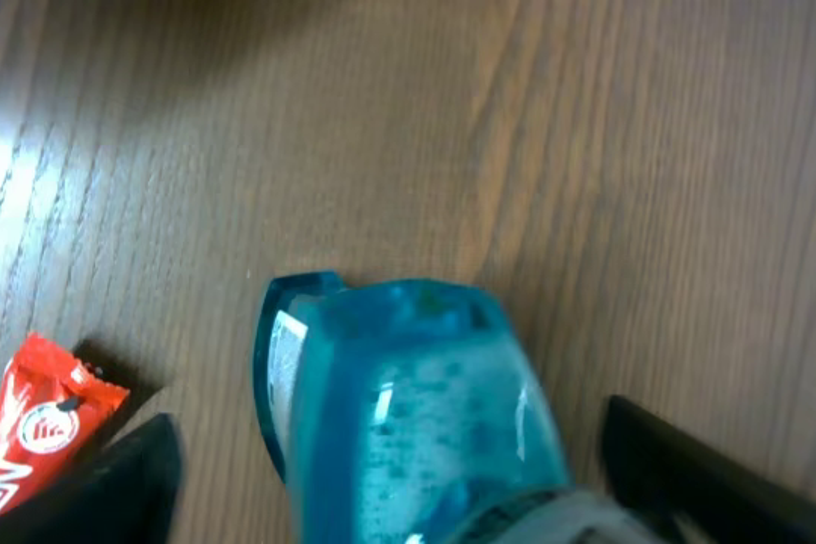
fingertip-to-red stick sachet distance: 108 mm
